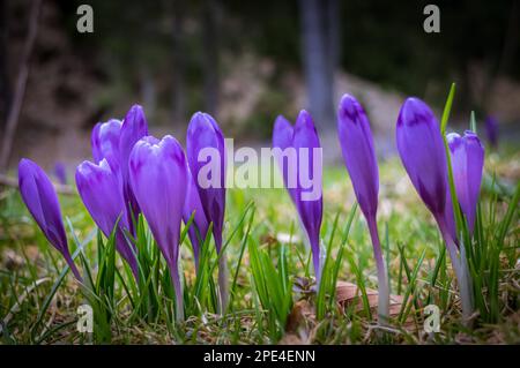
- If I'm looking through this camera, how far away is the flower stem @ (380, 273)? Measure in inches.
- About 14.7 inches.
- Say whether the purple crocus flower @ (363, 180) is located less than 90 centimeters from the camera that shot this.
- Yes.
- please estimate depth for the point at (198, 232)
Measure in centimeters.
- About 41.9 centimeters.
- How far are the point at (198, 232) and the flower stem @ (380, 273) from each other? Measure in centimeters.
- About 10.9 centimeters.
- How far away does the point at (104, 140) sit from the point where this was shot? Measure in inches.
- About 17.0 inches.
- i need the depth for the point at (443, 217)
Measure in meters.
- About 0.381 meters.
